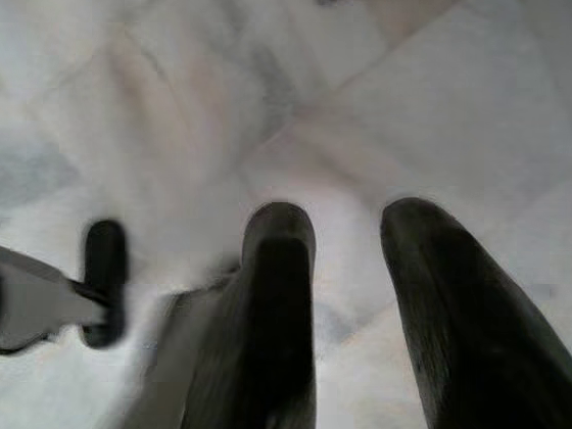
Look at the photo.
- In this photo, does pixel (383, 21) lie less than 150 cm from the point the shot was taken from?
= Yes
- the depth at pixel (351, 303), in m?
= 0.650
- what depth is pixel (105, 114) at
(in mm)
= 647
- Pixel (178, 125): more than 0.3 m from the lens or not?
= Yes
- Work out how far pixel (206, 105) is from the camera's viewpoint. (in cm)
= 64.7
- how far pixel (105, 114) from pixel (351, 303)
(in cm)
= 48.8
